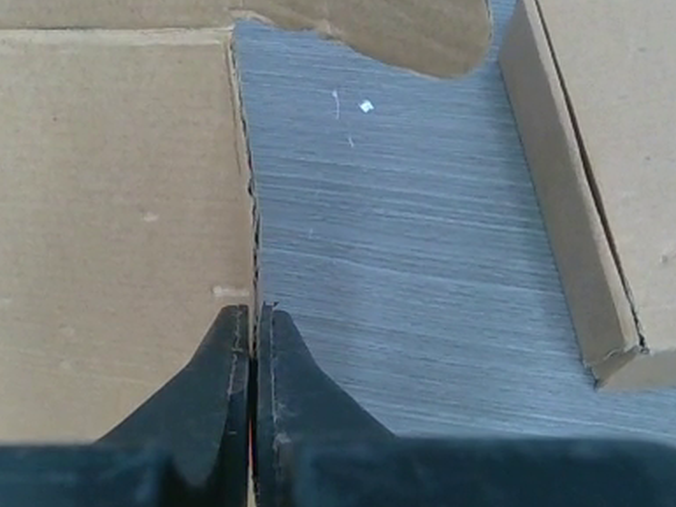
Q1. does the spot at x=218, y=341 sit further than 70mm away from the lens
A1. yep

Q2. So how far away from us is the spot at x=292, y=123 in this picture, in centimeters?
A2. The camera is 39.4cm from the spot at x=292, y=123.

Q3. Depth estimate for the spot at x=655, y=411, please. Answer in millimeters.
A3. 352mm.

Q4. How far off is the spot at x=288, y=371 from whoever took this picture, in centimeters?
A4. Looks like 10.3cm.

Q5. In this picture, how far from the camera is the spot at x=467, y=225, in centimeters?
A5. About 37.8cm.

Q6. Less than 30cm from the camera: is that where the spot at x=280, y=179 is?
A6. nope

